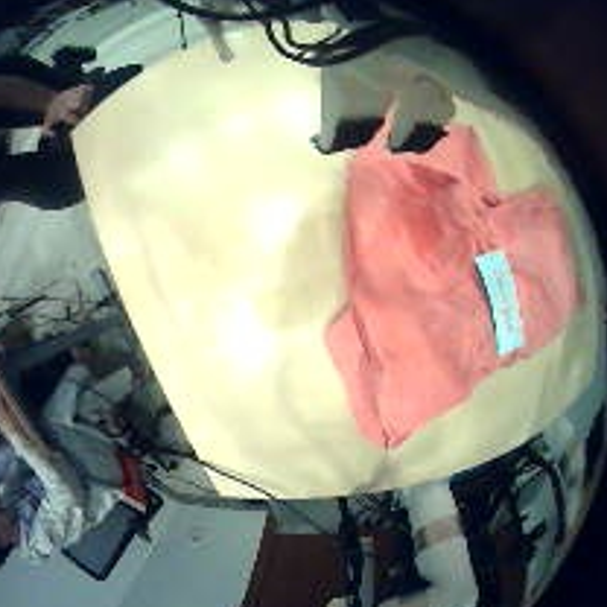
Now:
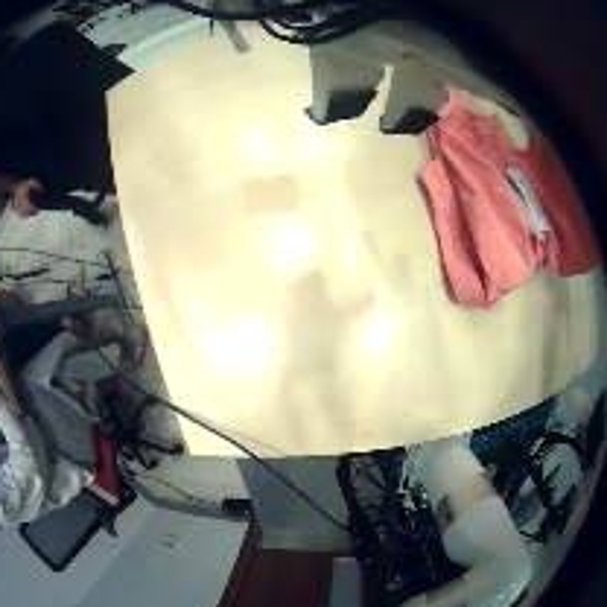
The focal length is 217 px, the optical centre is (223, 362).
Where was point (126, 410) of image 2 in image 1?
[143, 420]
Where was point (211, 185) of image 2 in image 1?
[219, 290]
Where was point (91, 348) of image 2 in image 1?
[103, 375]
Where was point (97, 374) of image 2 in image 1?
[114, 398]
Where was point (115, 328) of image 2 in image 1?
[121, 345]
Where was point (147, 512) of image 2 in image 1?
[173, 510]
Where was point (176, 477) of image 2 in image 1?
[196, 475]
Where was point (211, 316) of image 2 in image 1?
[231, 408]
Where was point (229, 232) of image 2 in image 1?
[242, 342]
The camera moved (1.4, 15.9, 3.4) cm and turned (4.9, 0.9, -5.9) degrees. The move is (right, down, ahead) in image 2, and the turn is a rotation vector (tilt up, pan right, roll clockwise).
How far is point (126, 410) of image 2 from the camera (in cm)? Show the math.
Same point in image 1: (143, 420)
Lens distortion: small
With the camera's turn undone = (143, 420) rotated by (-4.9, -0.9, 5.9) degrees = (130, 432)
Parallax in y = 432 - 410 = 22 px
Pixels from centre = 432 - 362 = 70 px
Depth = (focal length * move down - pixels from centre * move ahead) / parallax = (217 * 15.9 - 70 * 3.4) / 22 = (3450.3 - 238) / 22 = 3212.3 / 22 = 146.0 cm
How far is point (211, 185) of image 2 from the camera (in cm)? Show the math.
Same point in image 1: (219, 290)
Lens distortion: too large to triangulate
Estimated depth ~ 22.6 cm
